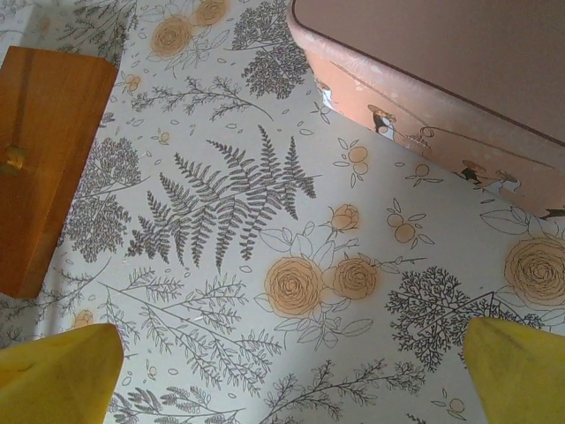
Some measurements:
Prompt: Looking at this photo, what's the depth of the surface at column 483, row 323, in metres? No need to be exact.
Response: The depth is 0.09 metres.

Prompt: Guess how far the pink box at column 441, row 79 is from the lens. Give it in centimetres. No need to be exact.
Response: 14 centimetres from the camera.

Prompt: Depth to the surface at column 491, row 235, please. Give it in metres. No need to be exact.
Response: It's roughly 0.21 metres from the lens.

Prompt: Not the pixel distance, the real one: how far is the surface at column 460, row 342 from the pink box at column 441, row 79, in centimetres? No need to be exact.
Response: That's roughly 15 centimetres.

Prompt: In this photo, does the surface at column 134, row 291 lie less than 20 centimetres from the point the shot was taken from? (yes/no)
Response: No.

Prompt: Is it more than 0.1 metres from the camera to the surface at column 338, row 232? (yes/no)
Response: Yes.

